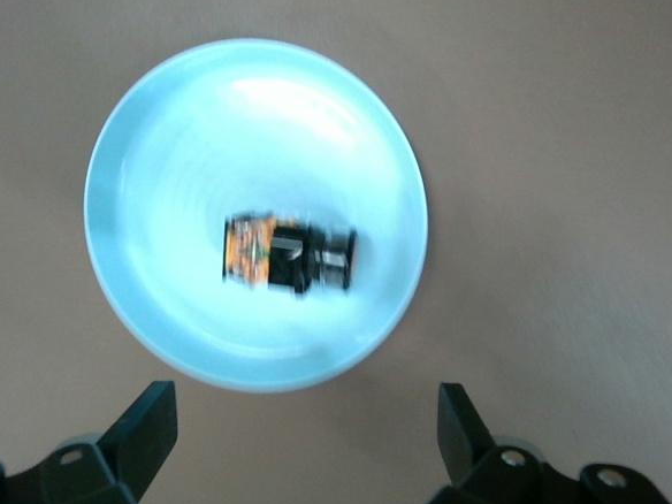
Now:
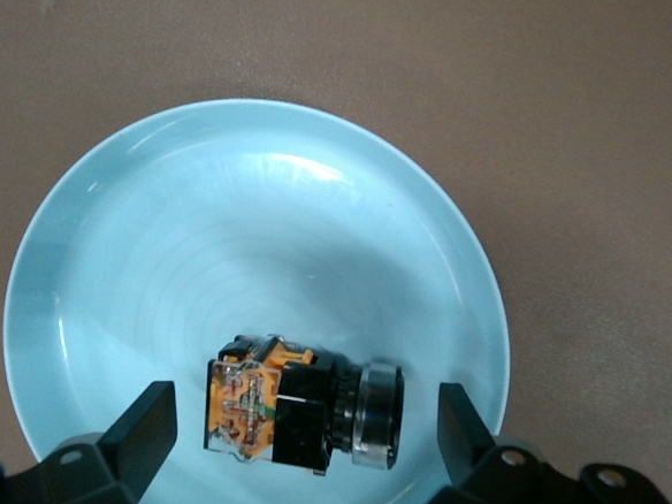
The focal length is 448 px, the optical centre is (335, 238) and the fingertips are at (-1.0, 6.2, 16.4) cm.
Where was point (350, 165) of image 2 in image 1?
[336, 96]
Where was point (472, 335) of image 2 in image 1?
[405, 210]
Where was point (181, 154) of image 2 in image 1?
[204, 83]
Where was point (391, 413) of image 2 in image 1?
[345, 254]
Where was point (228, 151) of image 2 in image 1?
[239, 82]
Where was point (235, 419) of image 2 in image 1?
[243, 258]
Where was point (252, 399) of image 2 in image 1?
[254, 245]
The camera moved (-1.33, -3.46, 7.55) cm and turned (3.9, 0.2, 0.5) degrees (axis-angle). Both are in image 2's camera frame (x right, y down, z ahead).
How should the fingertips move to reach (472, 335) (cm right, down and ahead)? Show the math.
In image 1: (405, 210)
Lens distortion: small
Corrected for the turn = (405, 210) rotated by (-3.9, -0.2, -0.5) degrees = (403, 240)
Disparity in y = 240 - 335 = -95 px
Pixels from centre = 240 - 238 = 2 px
Depth = (focal length × move down - pixels from centre × move ahead) / disparity = (448 × (-3.46) - 2 × 7.55) / (-95) = (-1550.08 - 15.1) / (-95) = -1565.18 / (-95) = 16.5 cm
Right of the camera = (x - centre x) × depth / focal length = (472 - 335) × 16.5 / 448 = 5.0 cm
Down from the camera = (y - centre y) × depth / focal length = (335 - 238) × 16.5 / 448 = 3.6 cm
Offset = (right, down, depth) - fingertips = (5.0, 3.6, 16.5) - (-1.0, 6.2, 16.4) = (6.0, -2.6, 0.1) cm
Between the fingers? no
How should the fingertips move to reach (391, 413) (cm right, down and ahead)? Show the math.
In image 1: (345, 254)
Lens distortion: small
Corrected for the turn = (345, 254) rotated by (-3.9, -0.2, -0.5) degrees = (344, 285)
Disparity in y = 285 - 413 = -128 px
Pixels from centre = 285 - 238 = 47 px
Depth = (focal length × move down - pixels from centre × move ahead) / disparity = (448 × (-3.46) - 47 × 7.55) / (-128) = (-1550.08 - 354.85) / (-128) = -1904.93 / (-128) = 14.9 cm
Right of the camera = (x - centre x) × depth / focal length = (391 - 335) × 14.9 / 448 = 1.9 cm
Down from the camera = (y - centre y) × depth / focal length = (413 - 238) × 14.9 / 448 = 5.8 cm
Offset = (right, down, depth) - fingertips = (1.9, 5.8, 14.9) - (-1.0, 6.2, 16.4) = (2.9, -0.4, -1.5) cm
Between the fingers? maybe
